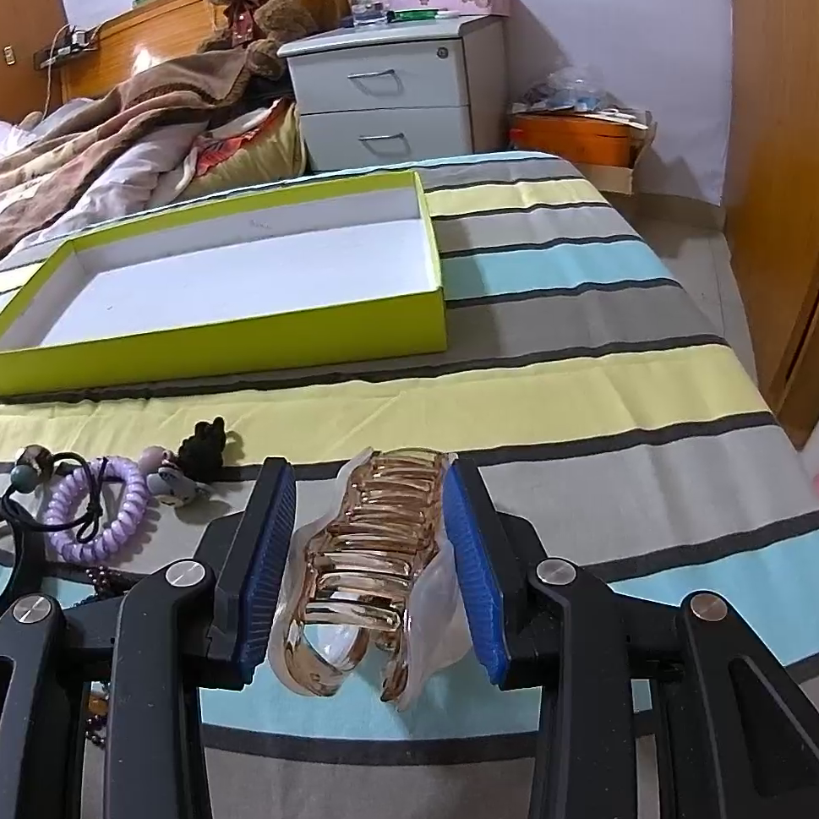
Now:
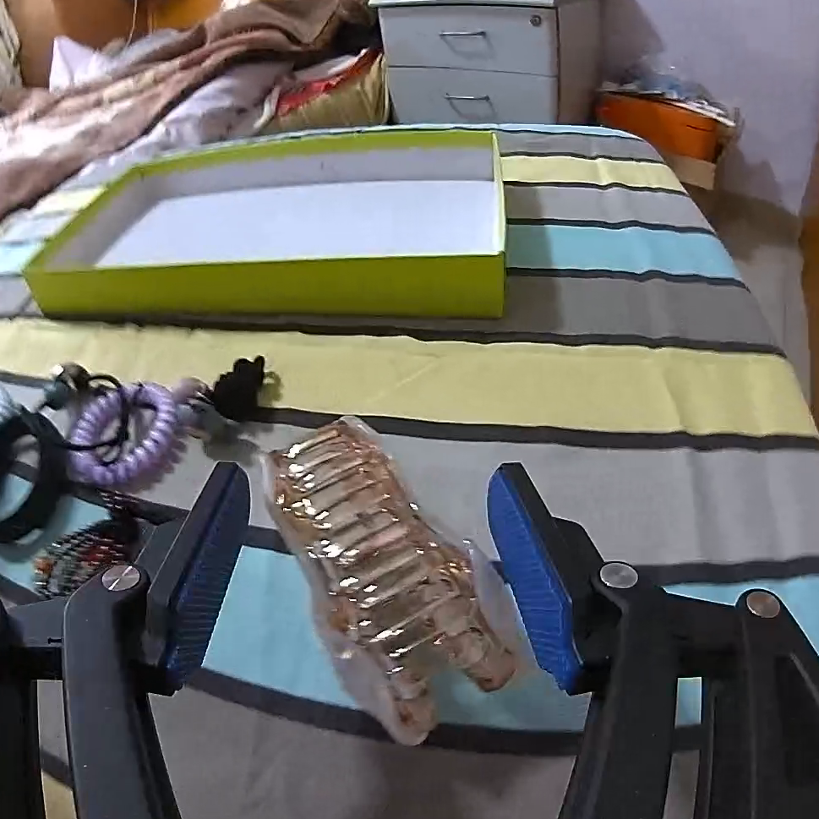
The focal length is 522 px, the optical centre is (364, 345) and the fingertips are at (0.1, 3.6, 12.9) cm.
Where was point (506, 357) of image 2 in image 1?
[457, 387]
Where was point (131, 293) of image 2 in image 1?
[81, 369]
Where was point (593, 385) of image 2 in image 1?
[545, 401]
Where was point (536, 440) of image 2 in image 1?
[496, 461]
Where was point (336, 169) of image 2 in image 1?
[266, 224]
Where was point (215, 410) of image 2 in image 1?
[184, 475]
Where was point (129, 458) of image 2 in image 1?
[106, 533]
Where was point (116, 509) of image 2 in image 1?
[101, 584]
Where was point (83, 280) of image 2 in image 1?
[31, 359]
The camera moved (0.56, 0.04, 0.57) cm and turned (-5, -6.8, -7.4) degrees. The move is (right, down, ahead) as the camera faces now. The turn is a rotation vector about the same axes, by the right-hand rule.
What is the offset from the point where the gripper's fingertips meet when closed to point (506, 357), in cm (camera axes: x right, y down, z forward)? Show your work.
In image 1: (457, 387)
Lens distortion: too large to triangulate
Depth by eye ≈ 20.5 cm
Right of the camera = (x − centre x) × depth ÷ focal length = (506 − 364) × 20.5 ÷ 522 = 5.6 cm
Down from the camera = (y − centre y) × depth ÷ focal length = (357 − 345) × 20.5 ÷ 522 = 0.5 cm
From the fingertips = (right, down, depth) − fingertips = (5.6, 0.5, 20.5) − (0.1, 3.6, 12.9) = (5.5, -3.1, 7.6) cm
Between the fingers? no
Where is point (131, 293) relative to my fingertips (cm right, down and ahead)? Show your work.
In image 1: (81, 369)
Lens distortion: too large to triangulate
Depth by eye ≈ 25.4 cm
Right of the camera ≈ -12.3 cm
Down from the camera ≈ -2.7 cm
From the fingertips = (right, down, depth) − fingertips = (-12.3, -2.7, 25.4) − (0.1, 3.6, 12.9) = (-12.4, -6.3, 12.5) cm
Between the fingers? no
